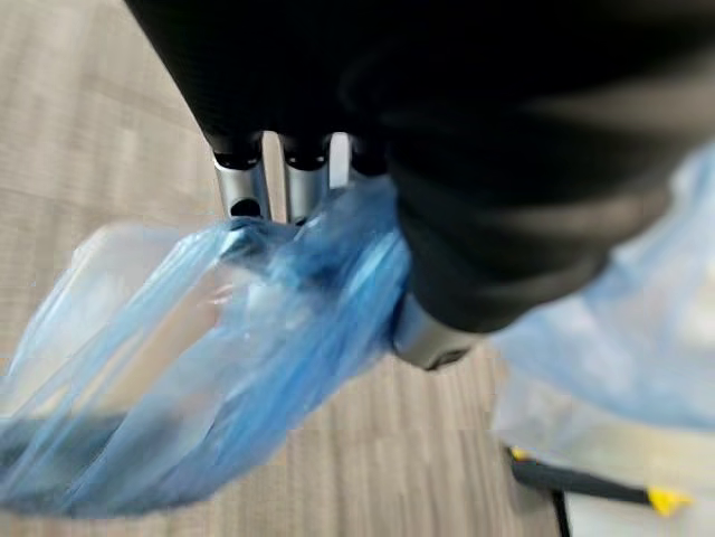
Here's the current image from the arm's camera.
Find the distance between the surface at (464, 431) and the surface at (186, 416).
roughly 94.3 centimetres
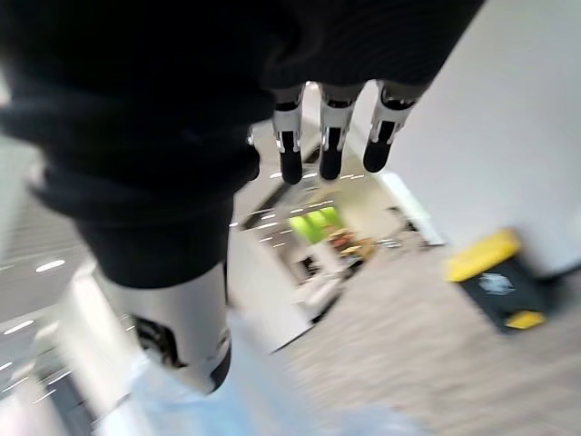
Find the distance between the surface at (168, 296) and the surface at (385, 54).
roughly 12.5 centimetres
